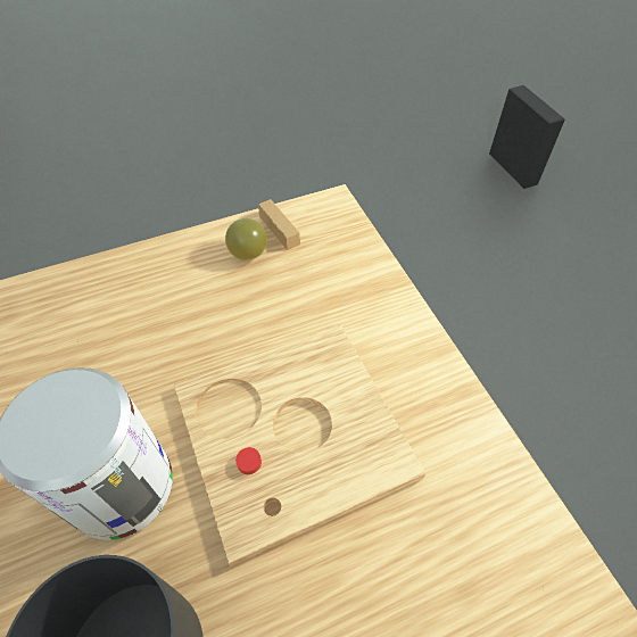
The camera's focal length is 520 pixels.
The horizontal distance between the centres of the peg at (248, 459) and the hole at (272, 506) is 4 cm.
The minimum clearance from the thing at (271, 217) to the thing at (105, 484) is 22 cm.
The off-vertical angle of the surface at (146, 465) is 0 degrees.
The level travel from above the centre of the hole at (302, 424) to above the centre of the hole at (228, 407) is 6 cm.
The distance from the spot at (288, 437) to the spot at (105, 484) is 14 cm.
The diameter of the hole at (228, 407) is 5 cm.
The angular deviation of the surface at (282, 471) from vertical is 90 degrees.
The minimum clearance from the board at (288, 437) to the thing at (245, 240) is 10 cm.
